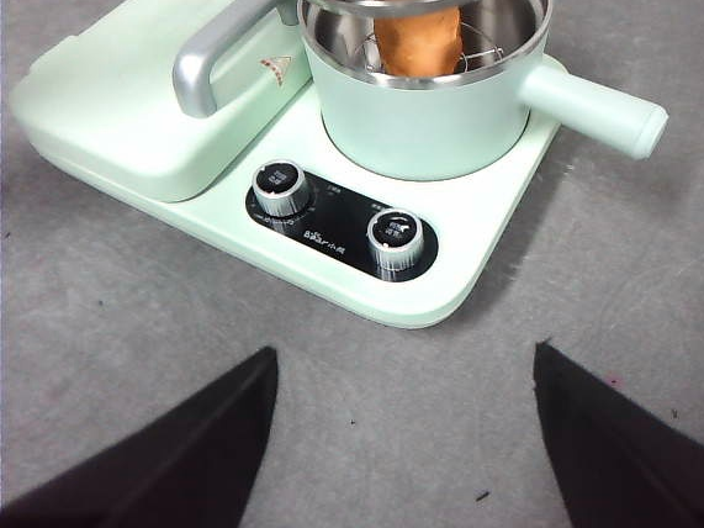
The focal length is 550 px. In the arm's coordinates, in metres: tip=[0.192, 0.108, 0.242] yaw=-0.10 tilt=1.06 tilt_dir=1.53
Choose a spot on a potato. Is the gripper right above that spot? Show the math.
Potato: pixel (417, 20)
Where the gripper would land: below the image
Offset right in the image ~ -0.001 m
Offset up in the image ~ 0.252 m
Image right, in the arm's axes = (cos(yaw), sin(yaw)) = (cos(-0.10), sin(-0.10)) = (0.995, -0.100)
Image up, in the arm's axes = (-sin(yaw), cos(yaw)) = (0.100, 0.995)
Move = offset right * image right + offset up * image up = -0.001 * (0.995, -0.100) + 0.252 * (0.100, 0.995) = (0.024, 0.251) m
Goal = tip + move = (0.192, 0.108) + (0.024, 0.251) = (0.216, 0.359) m
Length of the move = sqrt(0.024**2 + 0.251**2) = 0.252 m
Lined up (within 0.02 m)? 0.252 >= 0.02, so no
